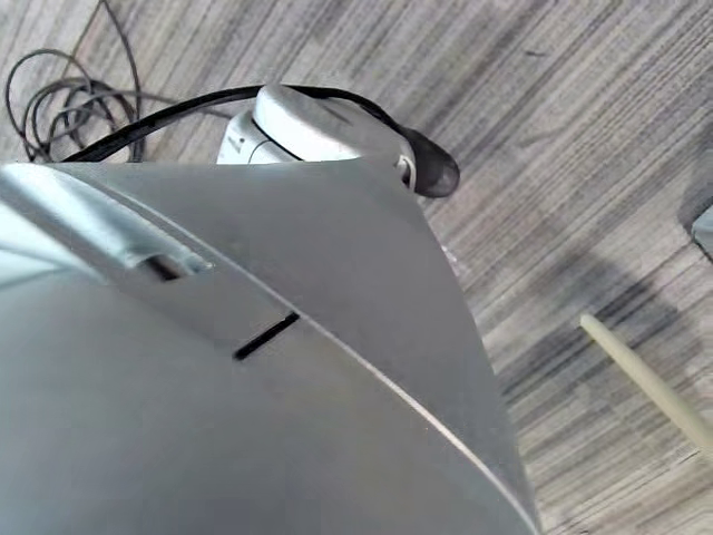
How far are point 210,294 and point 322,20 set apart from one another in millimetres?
574

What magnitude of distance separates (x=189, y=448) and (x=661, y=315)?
76.0 centimetres

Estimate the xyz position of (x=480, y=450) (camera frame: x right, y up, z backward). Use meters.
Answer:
(0.031, -0.048, -0.092)

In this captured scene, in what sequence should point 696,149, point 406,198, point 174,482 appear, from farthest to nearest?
point 696,149 → point 406,198 → point 174,482

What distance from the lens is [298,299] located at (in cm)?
12.1

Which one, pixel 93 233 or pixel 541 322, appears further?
pixel 541 322

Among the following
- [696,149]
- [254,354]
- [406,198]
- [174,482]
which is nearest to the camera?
[174,482]

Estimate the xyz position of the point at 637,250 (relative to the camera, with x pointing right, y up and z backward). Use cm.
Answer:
(45.1, 4.1, -56.5)

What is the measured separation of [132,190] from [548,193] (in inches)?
23.80

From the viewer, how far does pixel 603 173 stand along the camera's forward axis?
536 mm

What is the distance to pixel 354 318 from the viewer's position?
12.1 cm

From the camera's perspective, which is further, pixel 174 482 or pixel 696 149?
pixel 696 149

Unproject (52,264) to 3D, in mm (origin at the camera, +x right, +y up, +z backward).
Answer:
(-76, 2, -81)

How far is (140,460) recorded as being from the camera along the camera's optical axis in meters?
0.07

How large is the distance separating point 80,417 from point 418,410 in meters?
0.08

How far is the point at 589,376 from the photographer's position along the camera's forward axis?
2.132ft

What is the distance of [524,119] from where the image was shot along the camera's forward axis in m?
0.53

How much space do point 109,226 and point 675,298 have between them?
2.549 feet

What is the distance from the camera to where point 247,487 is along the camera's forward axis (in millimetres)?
76

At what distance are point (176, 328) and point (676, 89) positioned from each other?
0.70 meters

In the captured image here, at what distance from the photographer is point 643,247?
0.56 meters

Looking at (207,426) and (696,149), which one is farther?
(696,149)

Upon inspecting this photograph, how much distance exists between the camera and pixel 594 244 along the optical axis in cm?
57.1
